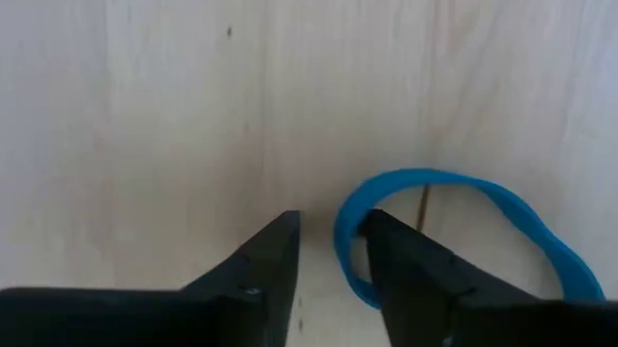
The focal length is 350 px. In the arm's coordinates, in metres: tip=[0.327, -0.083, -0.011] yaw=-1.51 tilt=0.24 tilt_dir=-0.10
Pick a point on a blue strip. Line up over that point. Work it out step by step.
Blue strip: at (581, 285)
Going straight down, the gripper lands at: (323, 226)
Gap right in the image ≈ 0.082 m
Gap up in the image ≈ -0.019 m
Image right, in the arm's axes = (cos(yaw), sin(yaw)) = (cos(-1.51), sin(-1.51)) = (0.061, -0.998)
Image up, in the arm's axes = (-sin(yaw), cos(yaw)) = (0.998, 0.061)
Move = gap right × image right + gap up × image up = 0.082 × (0.061, -0.998) + (-0.019) × (0.998, 0.061) = (-0.014, -0.083) m
Goal = tip + move = (0.327, -0.083) + (-0.014, -0.083) = (0.313, -0.166) m
Distance to move = √((-0.014)² + (-0.083)²) = 0.084 m
Lined up before the move (within 0.02 m)? 0.084 ≥ 0.02, so no
